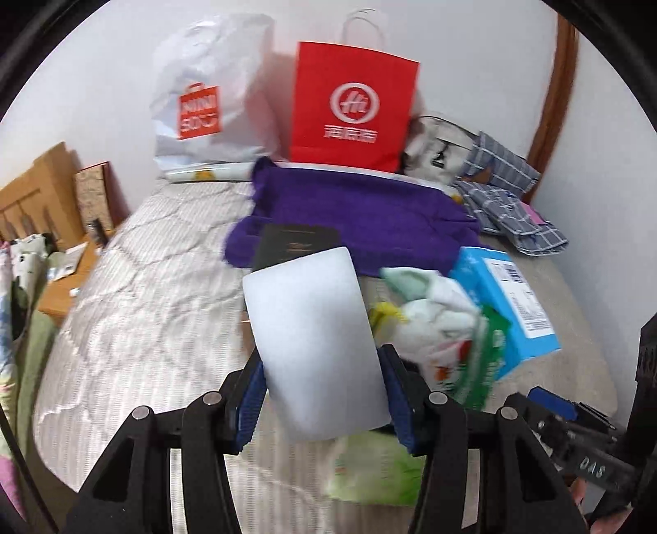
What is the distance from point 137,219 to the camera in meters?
0.33

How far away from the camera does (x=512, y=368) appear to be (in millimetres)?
186

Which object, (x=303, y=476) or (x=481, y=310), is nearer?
(x=303, y=476)

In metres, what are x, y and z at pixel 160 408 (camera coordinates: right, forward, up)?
(-0.141, 0.164, -0.105)

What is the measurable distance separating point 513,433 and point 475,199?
476mm

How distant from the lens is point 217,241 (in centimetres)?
30.9

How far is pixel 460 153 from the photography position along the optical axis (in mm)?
434

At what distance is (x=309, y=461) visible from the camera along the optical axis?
159mm

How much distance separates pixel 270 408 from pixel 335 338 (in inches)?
5.07

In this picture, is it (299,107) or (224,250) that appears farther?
(299,107)

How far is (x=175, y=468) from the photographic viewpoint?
0.13m

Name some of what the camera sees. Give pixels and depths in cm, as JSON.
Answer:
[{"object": "bed", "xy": [143, 287], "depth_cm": 24.4}, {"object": "red bag", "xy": [352, 107], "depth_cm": 38.3}, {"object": "white bag", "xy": [205, 95], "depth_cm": 30.0}]

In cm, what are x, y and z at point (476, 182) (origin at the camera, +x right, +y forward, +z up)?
(33.3, 44.9, 22.4)

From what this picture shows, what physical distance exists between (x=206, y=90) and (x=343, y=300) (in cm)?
43.8

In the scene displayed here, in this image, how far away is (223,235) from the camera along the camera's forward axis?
31.9 cm

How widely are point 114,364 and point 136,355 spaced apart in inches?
1.15

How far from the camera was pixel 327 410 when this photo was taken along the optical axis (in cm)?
9.3

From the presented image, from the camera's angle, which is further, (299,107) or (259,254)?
(299,107)
